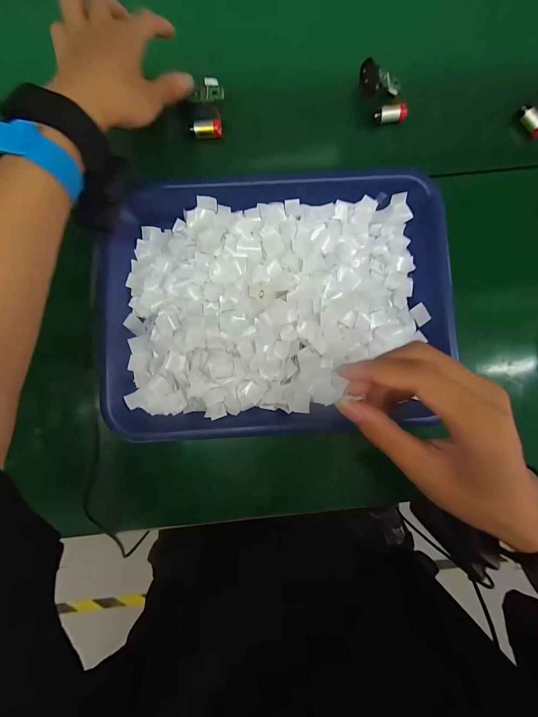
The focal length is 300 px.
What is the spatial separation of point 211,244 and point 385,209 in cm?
18.7

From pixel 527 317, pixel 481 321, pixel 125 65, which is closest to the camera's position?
pixel 125 65

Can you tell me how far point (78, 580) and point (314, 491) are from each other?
1.163 feet

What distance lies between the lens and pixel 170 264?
30.6 cm

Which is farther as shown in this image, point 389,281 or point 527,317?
point 527,317

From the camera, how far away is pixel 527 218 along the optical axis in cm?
43.2

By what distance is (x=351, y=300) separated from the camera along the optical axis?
0.302 metres

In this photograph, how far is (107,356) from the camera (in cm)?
28.5

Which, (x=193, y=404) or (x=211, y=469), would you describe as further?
(x=211, y=469)

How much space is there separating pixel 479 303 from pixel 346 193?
37.5 cm

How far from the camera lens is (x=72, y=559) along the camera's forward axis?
36.3cm

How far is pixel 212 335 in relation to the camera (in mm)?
300

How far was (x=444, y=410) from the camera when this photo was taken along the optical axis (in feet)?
0.510

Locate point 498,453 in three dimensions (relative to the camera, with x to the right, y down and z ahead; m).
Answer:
(0.115, 0.048, 0.152)

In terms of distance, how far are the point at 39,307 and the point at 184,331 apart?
0.116 metres

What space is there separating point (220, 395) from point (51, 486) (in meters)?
0.281

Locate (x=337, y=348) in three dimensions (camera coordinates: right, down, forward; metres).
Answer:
(0.067, -0.011, 0.293)

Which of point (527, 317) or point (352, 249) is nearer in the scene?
point (352, 249)

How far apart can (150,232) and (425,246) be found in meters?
0.286

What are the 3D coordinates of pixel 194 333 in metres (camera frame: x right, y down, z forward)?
(-0.074, -0.026, 0.300)

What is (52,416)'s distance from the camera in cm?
41.6

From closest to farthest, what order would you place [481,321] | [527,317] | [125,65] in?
1. [125,65]
2. [527,317]
3. [481,321]

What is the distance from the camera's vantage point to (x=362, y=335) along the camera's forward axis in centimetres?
29.8
